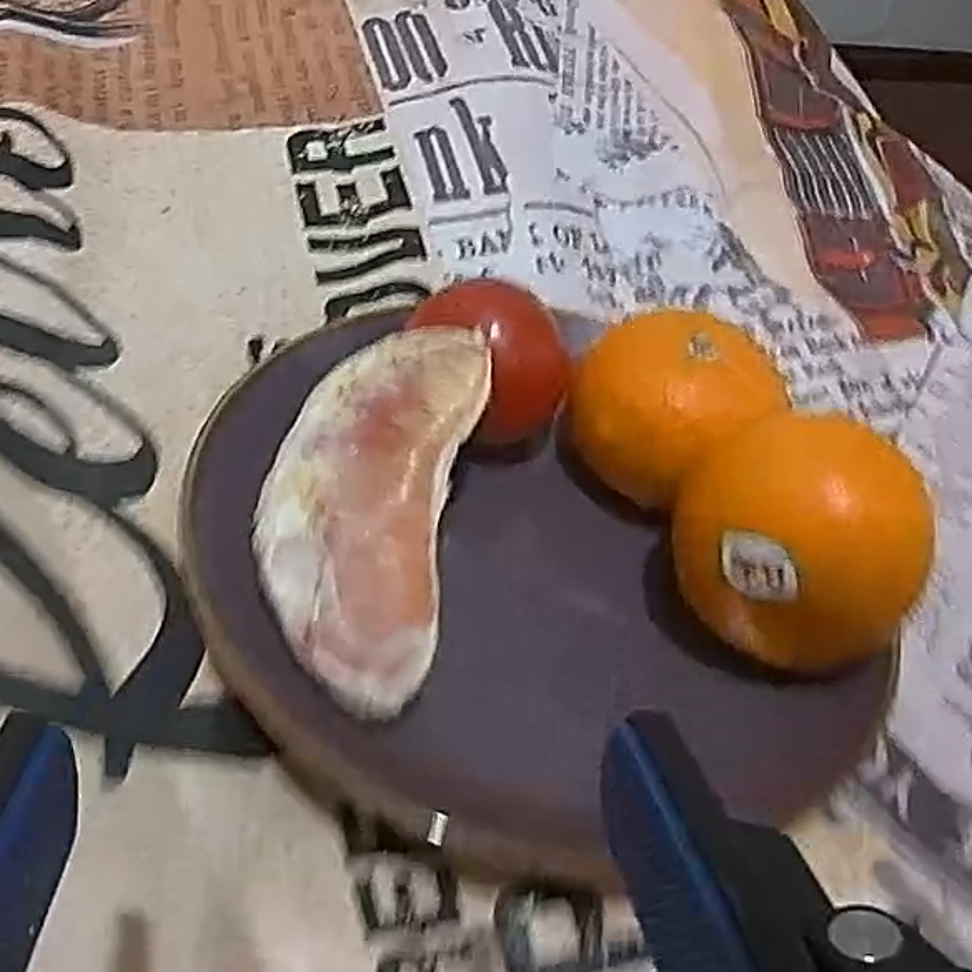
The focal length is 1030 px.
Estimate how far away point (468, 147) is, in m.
0.383
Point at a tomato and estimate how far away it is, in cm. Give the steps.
Pixel: (530, 368)
Edges: (458, 281), (543, 430)
Size in pixels = √((543 - 458)² + (430 - 281)²) = 172 px
Real size ≈ 4.8 cm
Distance = focal length × real size / size in pixels = 1030 × 4.8 / 172 = 28.7 cm
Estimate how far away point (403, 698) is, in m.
0.212
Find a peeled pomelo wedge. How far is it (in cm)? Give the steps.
Pixel: (355, 488)
Edges: (261, 491), (437, 528)
Size in pixels = √((437 - 261)² + (528 - 491)²) = 180 px
Real size ≈ 4.3 cm
Distance = focal length × real size / size in pixels = 1030 × 4.3 / 180 = 24.6 cm
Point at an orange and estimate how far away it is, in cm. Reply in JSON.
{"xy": [669, 383], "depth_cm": 26.6}
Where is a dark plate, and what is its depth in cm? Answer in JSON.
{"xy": [568, 631], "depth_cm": 25.9}
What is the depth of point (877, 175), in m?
0.424
